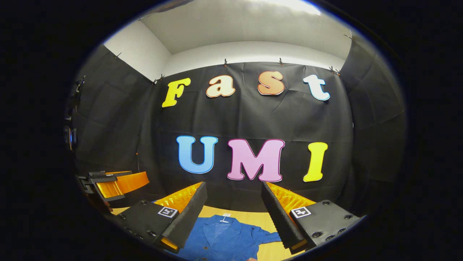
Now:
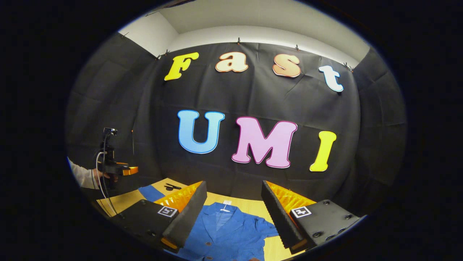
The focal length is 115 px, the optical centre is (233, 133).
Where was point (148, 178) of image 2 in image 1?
[154, 195]
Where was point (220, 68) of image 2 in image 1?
[210, 94]
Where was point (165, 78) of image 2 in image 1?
[163, 105]
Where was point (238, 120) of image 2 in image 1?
[229, 142]
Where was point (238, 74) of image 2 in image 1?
[227, 98]
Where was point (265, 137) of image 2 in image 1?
[255, 155]
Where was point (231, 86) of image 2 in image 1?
[221, 111]
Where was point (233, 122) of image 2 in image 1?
[226, 145]
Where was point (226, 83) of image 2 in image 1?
[216, 108]
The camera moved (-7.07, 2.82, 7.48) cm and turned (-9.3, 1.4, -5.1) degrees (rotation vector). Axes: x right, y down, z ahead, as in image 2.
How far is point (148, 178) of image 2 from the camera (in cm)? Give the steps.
Same point in image 1: (154, 195)
Lens distortion: too large to triangulate
Depth ≈ 67.9 cm
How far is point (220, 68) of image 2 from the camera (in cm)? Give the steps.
Same point in image 1: (210, 94)
Lens distortion: too large to triangulate
Depth ≈ 69.7 cm
